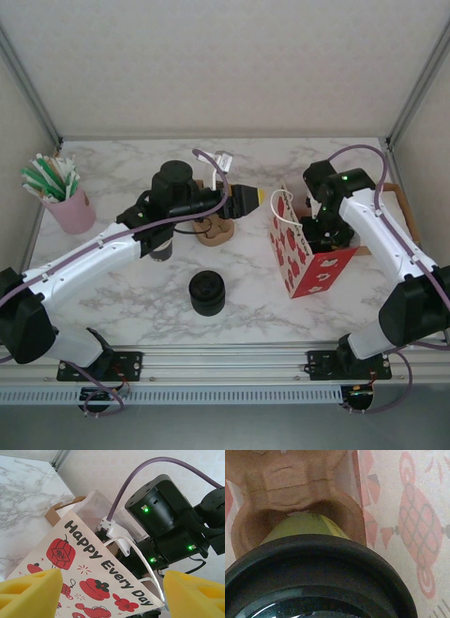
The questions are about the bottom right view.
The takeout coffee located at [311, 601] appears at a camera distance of 71mm.
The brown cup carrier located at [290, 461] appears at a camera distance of 178mm.
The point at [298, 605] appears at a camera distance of 71mm.
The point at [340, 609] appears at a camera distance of 73mm.
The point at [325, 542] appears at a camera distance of 83mm.
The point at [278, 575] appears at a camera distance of 76mm.
